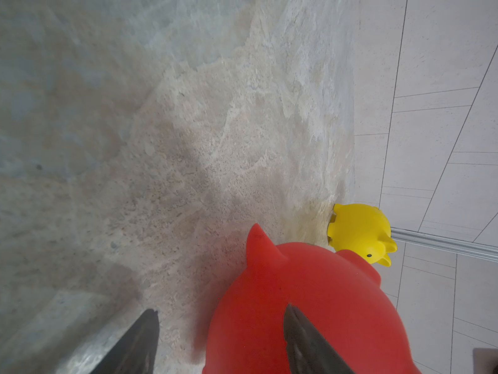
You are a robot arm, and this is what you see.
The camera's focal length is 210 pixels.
how far left-right is the yellow piggy bank at x=360, y=225 relative to the hand
Report lengths in inches. Return JSON. Positive means right.
=> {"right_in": 10.3}
Looking down the gripper's axis, how far ahead of the tips is the yellow piggy bank at x=360, y=225? Report lengths in inches. Return JSON.
=> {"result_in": 10.4}
